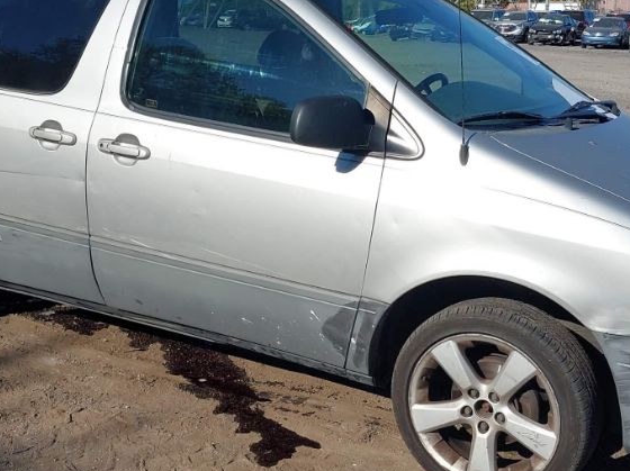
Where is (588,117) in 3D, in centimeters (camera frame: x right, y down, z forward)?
(122, -53, 425)

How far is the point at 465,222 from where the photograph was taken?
339cm

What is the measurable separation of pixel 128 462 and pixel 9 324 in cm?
179

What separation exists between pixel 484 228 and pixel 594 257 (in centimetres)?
39

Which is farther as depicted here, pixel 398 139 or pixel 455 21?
pixel 455 21

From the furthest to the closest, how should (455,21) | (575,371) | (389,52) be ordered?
1. (455,21)
2. (389,52)
3. (575,371)

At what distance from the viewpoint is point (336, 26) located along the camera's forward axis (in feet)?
12.4

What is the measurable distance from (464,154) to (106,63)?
1662 millimetres

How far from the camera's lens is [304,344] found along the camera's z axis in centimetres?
386

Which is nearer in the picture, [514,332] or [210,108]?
[514,332]

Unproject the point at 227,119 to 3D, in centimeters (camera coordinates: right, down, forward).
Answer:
(-35, -47, 391)

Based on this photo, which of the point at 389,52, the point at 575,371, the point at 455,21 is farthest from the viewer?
the point at 455,21

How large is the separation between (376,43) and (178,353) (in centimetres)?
195

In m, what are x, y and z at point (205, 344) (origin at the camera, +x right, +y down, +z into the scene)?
(-0.57, 0.57, 5.01)

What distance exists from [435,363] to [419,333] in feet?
0.42

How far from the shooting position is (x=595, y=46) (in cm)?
4560

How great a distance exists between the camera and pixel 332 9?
3.91m

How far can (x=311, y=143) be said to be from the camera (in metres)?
3.49

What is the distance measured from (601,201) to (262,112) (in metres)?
1.37

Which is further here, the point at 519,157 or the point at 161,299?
the point at 161,299

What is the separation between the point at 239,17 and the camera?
3.98 meters

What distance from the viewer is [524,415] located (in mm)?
3431

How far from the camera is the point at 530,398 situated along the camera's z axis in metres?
3.42
